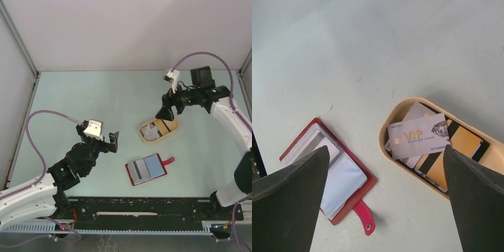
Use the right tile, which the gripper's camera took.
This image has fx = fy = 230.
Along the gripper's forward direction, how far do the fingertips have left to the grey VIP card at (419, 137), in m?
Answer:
0.113 meters
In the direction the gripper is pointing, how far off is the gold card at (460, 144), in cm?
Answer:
9.8 centimeters
